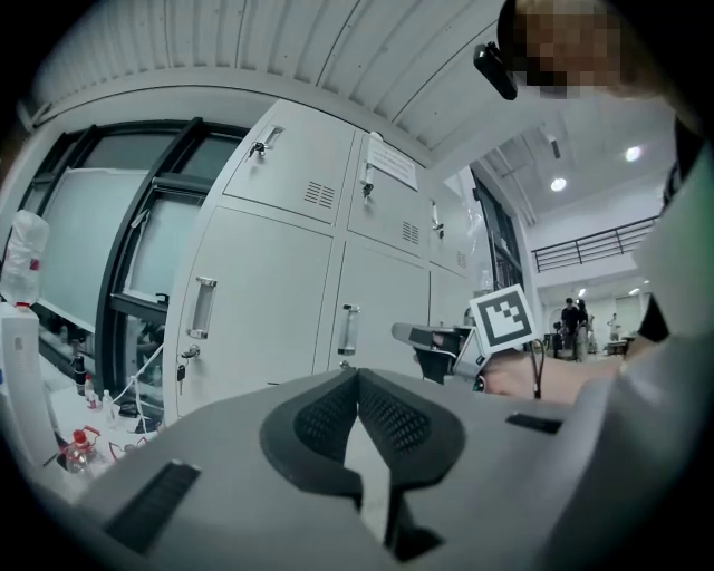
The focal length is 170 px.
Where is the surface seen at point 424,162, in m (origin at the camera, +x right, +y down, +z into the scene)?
(0.674, -1.211, 1.374)

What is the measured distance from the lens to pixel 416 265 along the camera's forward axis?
48.4 cm

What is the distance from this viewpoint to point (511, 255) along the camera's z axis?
3.195 metres

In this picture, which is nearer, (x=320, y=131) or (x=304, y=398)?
(x=304, y=398)

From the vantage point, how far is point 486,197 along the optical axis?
338.0 cm

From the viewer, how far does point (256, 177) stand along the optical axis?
31.1 cm

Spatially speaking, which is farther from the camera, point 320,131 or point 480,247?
point 480,247

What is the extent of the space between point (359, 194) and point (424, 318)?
15.65 inches

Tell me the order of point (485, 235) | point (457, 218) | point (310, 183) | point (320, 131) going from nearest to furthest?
point (310, 183) → point (320, 131) → point (457, 218) → point (485, 235)

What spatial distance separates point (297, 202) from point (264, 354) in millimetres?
326

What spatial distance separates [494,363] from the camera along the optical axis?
0.157m

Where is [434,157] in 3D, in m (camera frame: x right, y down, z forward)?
(0.779, -1.265, 1.347)

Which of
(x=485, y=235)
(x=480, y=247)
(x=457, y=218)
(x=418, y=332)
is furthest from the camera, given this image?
(x=485, y=235)

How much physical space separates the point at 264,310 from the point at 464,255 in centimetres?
73.8

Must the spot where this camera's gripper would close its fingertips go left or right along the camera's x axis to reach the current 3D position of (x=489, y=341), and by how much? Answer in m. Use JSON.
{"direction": "right", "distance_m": 0.134}

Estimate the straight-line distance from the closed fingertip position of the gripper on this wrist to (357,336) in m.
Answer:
0.263

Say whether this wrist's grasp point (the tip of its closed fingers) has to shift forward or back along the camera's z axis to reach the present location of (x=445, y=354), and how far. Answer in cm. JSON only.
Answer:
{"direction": "forward", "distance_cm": 8.9}

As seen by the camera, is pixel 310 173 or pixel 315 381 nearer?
pixel 315 381

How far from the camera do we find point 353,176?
431 mm

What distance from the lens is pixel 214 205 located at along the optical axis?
0.870 feet

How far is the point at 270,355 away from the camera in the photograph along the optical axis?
281 millimetres

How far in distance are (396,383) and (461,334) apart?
0.150 metres

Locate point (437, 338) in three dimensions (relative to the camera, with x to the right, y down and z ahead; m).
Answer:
(0.108, 0.071, 0.203)

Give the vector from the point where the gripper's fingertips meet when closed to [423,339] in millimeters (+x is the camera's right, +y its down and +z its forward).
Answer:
(84, 21, 105)

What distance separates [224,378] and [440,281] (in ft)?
2.037

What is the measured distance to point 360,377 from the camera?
9.9 centimetres

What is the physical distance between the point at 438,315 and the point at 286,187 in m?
0.555
